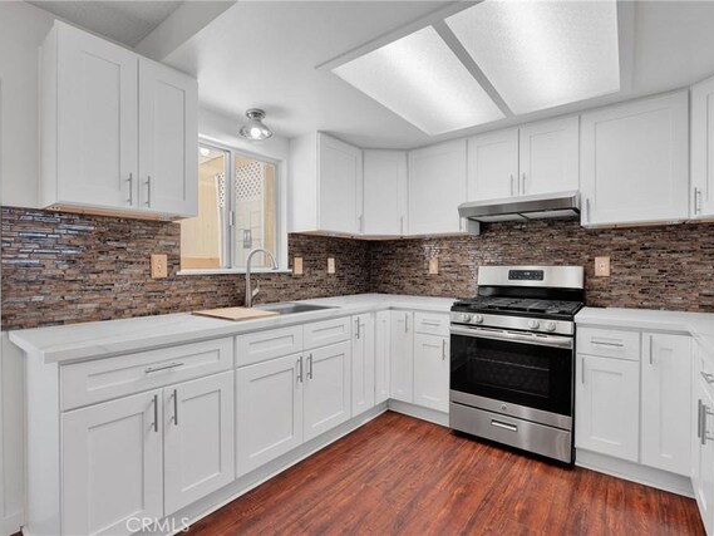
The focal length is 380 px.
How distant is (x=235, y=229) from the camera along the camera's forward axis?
2.73 meters

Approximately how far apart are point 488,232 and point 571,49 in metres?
1.55

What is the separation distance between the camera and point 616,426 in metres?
2.14

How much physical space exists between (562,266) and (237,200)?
2.42 metres

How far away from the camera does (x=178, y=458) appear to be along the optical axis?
1669mm

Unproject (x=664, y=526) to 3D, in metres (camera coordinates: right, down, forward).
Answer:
(1.42, 1.19, 1.75)

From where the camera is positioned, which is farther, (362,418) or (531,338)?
(362,418)

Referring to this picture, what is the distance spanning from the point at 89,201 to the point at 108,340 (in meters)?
0.63

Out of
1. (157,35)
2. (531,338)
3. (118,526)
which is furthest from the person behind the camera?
(531,338)

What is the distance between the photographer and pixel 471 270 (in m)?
3.23

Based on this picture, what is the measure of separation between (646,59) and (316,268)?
2492mm

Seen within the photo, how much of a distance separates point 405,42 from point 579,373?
2039 millimetres

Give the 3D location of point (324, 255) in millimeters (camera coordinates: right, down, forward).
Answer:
(-291, -111, 3371)

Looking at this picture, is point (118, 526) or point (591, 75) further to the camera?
point (591, 75)

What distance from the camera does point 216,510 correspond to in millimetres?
1859

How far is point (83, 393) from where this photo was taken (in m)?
1.38

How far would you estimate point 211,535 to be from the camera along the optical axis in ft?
5.55

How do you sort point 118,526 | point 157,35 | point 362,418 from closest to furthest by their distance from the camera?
point 118,526
point 157,35
point 362,418

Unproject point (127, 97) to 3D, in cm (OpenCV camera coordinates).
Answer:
(-107, -79, 176)

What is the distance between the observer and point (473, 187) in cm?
294

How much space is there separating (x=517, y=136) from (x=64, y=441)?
302 centimetres

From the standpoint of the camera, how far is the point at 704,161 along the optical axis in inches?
80.3

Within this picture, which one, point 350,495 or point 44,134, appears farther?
point 350,495
